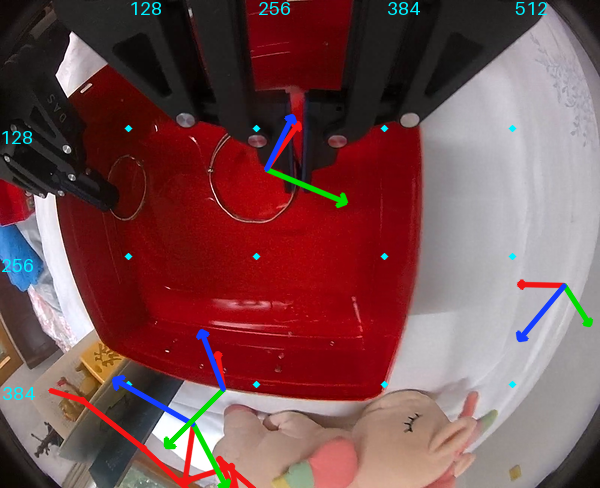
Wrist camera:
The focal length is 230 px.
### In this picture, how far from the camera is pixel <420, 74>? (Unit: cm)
Approximately 4.4 cm.

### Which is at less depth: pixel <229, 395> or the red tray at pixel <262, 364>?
The red tray at pixel <262, 364>.

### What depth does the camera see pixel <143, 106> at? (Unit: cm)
Approximately 14.3 cm.

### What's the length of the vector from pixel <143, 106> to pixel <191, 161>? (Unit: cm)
Approximately 8.1 cm.

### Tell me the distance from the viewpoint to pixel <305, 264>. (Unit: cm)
Approximately 16.8 cm.

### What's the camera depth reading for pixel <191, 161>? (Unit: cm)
Approximately 15.4 cm.

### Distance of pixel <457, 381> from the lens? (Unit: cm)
Approximately 18.9 cm.

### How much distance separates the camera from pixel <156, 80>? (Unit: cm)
Approximately 4.7 cm.

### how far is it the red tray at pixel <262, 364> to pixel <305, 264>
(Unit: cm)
Approximately 8.4 cm.

